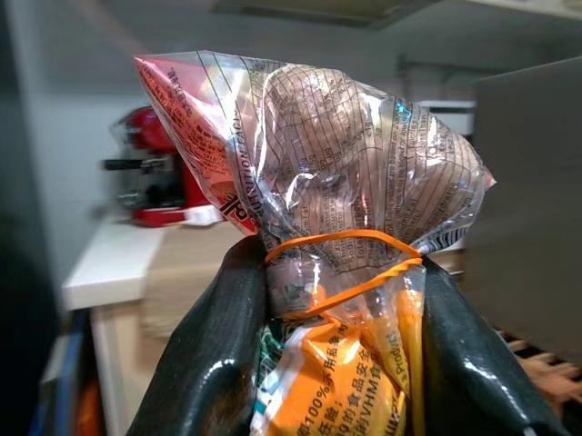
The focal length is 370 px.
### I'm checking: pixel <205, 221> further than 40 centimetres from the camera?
Yes

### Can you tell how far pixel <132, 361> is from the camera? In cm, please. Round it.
I'd say 52 centimetres.

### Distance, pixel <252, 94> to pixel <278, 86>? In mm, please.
Approximately 7 millimetres.

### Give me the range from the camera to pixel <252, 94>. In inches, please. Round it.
Roughly 3 inches.

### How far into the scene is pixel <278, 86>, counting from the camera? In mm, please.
84 millimetres or so.

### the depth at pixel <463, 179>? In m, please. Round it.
That's 0.08 metres.

